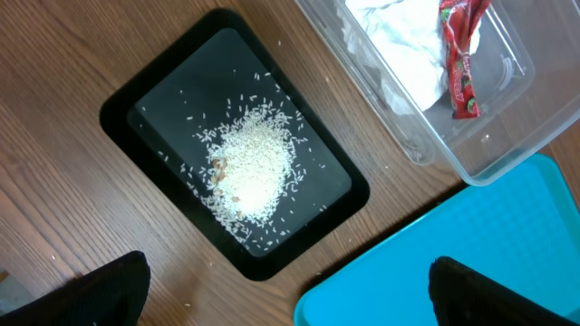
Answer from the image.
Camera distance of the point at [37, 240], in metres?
Seen from the camera, the point at [37, 240] lies at a depth of 0.369 m.
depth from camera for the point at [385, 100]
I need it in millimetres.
Along the camera's viewing axis, the point at [385, 100] is 349 mm out.
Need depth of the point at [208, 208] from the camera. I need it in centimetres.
The estimated depth of the point at [208, 208] from the camera is 37.6 cm.
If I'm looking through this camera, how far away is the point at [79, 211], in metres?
In this image, the depth of the point at [79, 211] is roughly 0.364 m.
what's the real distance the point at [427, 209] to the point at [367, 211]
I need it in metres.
The 3D distance between the point at [427, 209] and the point at [367, 211] comes to 0.085 m.
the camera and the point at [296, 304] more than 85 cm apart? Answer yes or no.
no
